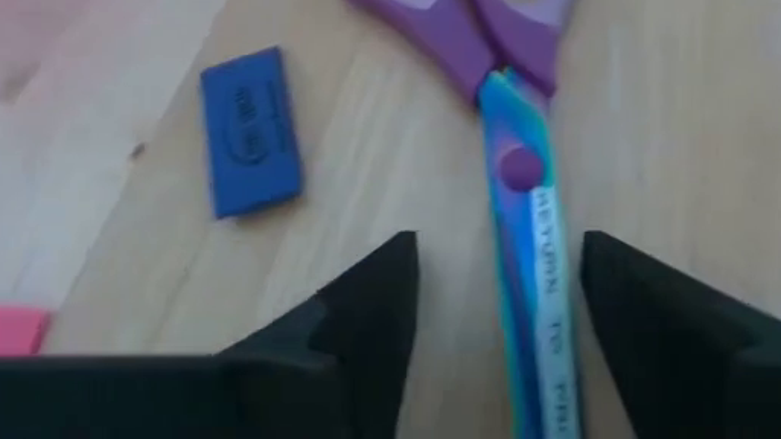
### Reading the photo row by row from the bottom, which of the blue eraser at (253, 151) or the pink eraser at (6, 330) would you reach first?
the pink eraser

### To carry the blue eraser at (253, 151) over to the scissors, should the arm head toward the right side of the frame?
yes

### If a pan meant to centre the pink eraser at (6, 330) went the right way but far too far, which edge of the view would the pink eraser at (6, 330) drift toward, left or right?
right

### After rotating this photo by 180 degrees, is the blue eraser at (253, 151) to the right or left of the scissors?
right

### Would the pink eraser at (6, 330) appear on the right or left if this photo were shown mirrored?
right

